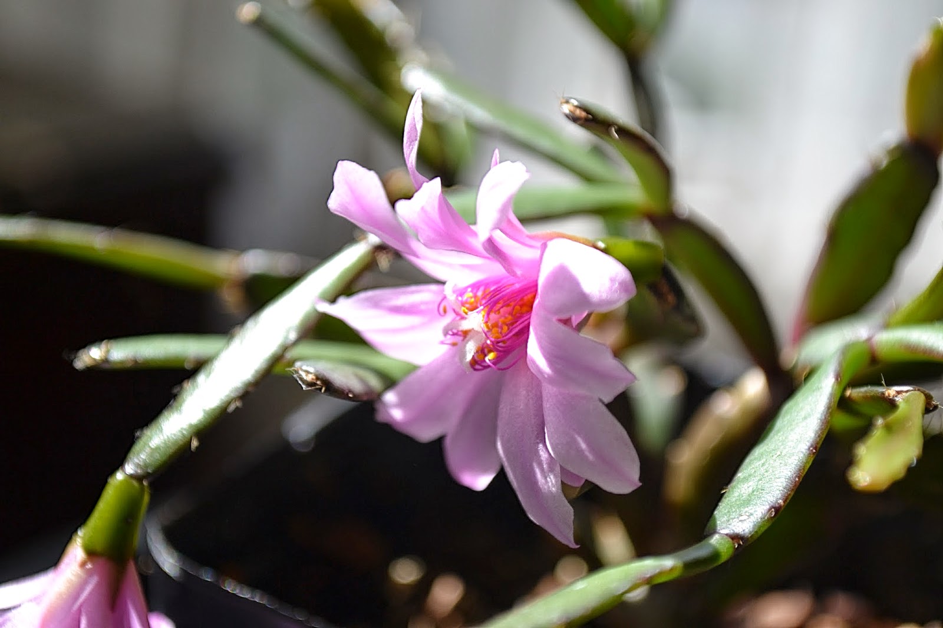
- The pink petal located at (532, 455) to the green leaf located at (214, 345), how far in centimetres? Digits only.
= 4
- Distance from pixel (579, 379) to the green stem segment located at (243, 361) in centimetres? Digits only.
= 3
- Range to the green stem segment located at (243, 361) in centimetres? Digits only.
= 13
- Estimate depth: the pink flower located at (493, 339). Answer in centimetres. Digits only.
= 14
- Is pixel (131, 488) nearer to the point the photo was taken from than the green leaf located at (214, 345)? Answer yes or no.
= Yes.
